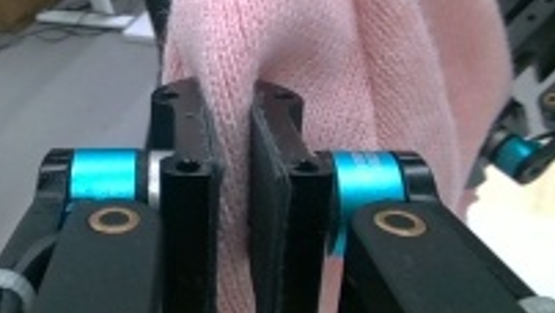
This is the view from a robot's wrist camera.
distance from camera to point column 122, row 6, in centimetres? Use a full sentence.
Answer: Point column 122, row 6 lies at roughly 220.7 centimetres from the camera.
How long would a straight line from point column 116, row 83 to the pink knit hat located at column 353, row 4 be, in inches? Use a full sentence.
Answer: Point column 116, row 83 and the pink knit hat located at column 353, row 4 are 72.2 inches apart.
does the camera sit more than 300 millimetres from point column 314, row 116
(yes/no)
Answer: No
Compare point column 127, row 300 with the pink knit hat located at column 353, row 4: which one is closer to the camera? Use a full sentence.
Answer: Of point column 127, row 300 and the pink knit hat located at column 353, row 4, the lower depth value goes to point column 127, row 300.
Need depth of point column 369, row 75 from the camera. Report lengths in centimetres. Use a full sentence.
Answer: Along the camera's viewing axis, point column 369, row 75 is 13.5 centimetres out.
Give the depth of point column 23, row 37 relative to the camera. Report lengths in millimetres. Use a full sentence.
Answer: Point column 23, row 37 has a depth from the camera of 2226 millimetres.
